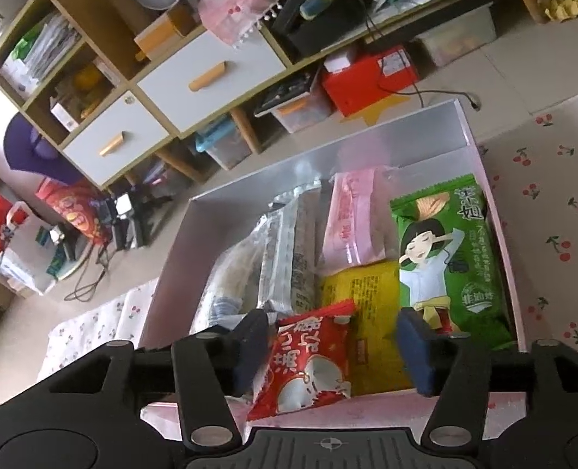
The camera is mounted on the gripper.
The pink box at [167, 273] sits 32.3 cm from the camera.
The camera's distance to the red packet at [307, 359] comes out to 18.7 cm.
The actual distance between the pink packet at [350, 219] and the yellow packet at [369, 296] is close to 5.7 cm.
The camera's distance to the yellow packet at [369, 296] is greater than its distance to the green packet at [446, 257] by 4.1 cm.
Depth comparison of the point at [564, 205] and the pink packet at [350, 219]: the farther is the pink packet at [350, 219].
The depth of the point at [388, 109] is 94.2 cm.
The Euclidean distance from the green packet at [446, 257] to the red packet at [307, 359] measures 8.2 cm.
